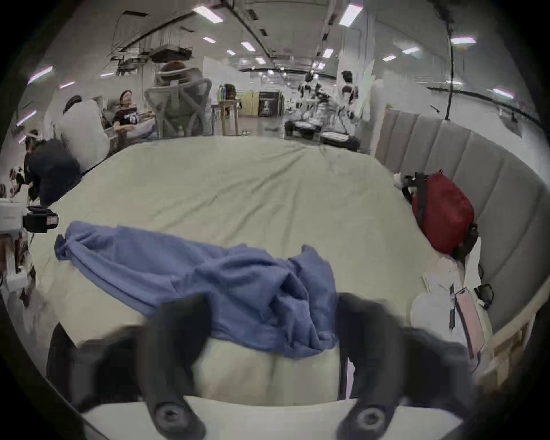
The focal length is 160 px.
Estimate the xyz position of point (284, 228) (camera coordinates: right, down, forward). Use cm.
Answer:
(1.7, 1.6, 31.0)

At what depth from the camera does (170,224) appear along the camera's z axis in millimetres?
289

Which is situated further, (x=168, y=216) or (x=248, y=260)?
(x=168, y=216)

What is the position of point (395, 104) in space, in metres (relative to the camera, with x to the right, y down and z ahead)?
(2.035, -1.958, 1.784)

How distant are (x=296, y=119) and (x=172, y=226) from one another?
3.79m

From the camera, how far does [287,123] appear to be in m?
3.21

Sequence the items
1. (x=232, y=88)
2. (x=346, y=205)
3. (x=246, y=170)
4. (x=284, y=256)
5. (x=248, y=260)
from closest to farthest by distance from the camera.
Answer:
(x=248, y=260) < (x=284, y=256) < (x=346, y=205) < (x=246, y=170) < (x=232, y=88)

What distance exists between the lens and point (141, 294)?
0.542ft

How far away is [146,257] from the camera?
19.9 cm

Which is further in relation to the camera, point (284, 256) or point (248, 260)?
point (284, 256)

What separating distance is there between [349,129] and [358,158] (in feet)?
7.33

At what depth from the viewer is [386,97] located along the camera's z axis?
5.841 ft

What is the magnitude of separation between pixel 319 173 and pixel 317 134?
3411 mm

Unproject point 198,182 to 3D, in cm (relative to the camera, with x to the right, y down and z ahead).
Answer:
(-22.2, -10.9, 43.0)

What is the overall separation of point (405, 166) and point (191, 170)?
0.90m

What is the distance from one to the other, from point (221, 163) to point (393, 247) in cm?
58.2

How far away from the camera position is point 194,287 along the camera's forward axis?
0.20 m

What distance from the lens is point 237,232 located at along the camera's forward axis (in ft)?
0.96

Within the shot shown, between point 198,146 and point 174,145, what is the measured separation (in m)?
0.21

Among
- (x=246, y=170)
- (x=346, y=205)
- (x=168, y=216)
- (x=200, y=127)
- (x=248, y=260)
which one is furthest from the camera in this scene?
(x=200, y=127)

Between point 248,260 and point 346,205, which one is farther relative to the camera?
point 346,205

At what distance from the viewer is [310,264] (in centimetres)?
21.7

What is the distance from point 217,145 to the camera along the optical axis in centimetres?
75.8
